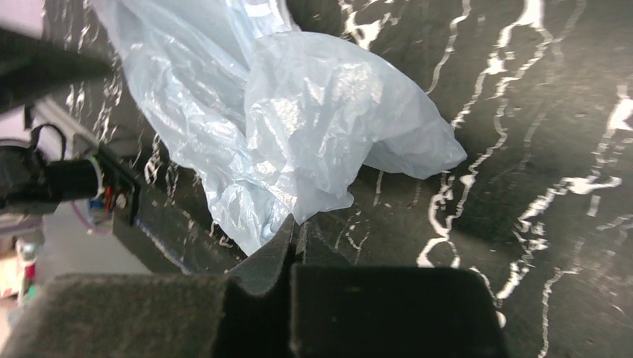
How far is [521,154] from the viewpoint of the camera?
0.613 feet

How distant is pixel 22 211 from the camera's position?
39.9cm

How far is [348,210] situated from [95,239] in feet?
1.646

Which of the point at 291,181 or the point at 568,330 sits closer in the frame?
the point at 291,181

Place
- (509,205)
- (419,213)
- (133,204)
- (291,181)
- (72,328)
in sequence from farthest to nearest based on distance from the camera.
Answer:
(133,204) > (419,213) > (509,205) > (291,181) > (72,328)

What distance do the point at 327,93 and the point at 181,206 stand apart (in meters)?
0.309

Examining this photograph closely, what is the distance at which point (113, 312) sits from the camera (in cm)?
3.1

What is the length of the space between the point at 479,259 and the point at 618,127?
10.2 centimetres

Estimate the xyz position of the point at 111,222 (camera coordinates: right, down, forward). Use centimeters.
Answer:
(-32.1, 6.3, 50.2)

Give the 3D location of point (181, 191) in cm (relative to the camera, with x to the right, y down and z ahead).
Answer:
(-16.0, 1.1, 38.3)

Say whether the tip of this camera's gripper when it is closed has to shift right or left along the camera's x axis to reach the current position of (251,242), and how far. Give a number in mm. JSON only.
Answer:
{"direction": "left", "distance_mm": 27}

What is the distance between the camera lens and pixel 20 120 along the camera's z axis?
64.0 cm

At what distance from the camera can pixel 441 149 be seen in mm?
180

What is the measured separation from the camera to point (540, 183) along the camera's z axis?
0.184 metres

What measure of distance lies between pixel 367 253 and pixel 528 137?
0.134 metres

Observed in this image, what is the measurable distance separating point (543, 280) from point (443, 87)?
131mm

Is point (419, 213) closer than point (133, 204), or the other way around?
point (419, 213)

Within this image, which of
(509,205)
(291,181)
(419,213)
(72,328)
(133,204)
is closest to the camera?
(72,328)

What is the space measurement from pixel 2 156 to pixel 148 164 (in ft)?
0.535

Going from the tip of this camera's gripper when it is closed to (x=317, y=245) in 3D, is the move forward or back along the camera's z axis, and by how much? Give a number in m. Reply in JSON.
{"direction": "back", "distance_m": 0.046}

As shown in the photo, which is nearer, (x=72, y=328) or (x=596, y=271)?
(x=72, y=328)

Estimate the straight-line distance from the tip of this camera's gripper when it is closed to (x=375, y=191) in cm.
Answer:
10.7

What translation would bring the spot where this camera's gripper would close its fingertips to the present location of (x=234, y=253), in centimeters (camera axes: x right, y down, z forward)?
(-8.0, 5.8, 19.5)

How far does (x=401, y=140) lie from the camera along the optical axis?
152 mm

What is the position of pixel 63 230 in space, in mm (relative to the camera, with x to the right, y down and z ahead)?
(-501, 95, 633)

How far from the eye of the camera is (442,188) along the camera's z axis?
21.5cm

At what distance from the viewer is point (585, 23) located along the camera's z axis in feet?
0.537
